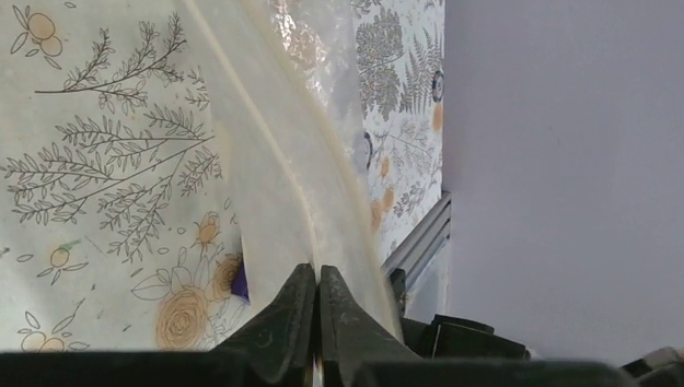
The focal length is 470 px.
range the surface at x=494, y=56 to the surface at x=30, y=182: 0.575 m
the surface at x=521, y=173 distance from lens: 0.669 m
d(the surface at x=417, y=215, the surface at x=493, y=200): 0.155 m
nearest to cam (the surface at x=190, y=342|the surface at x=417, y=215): the surface at x=190, y=342
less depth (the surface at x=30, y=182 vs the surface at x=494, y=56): the surface at x=30, y=182
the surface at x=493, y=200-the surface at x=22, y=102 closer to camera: the surface at x=22, y=102
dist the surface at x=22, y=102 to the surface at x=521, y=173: 0.619 m
